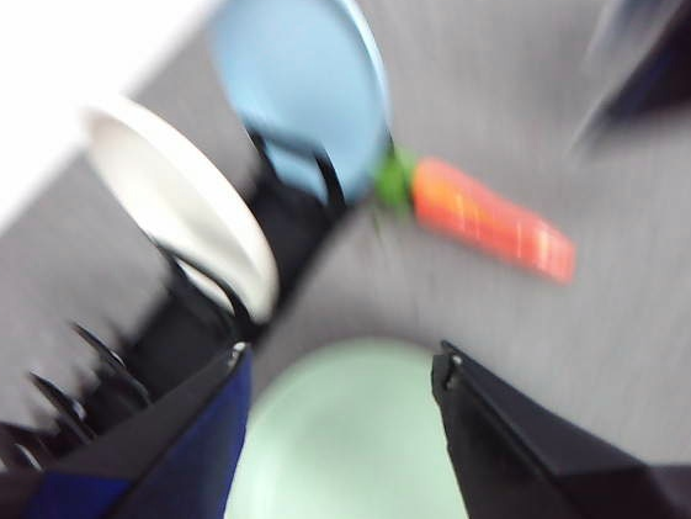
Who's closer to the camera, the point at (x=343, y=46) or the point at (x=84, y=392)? The point at (x=343, y=46)
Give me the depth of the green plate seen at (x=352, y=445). About 42.3 cm
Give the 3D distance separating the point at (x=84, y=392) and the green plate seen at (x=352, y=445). About 27.7 cm
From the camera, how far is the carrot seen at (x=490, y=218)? About 47.6 cm
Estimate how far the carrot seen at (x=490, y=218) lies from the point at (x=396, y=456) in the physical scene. About 20.9 cm
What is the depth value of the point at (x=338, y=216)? About 51.6 cm
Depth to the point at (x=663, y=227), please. About 43.1 cm
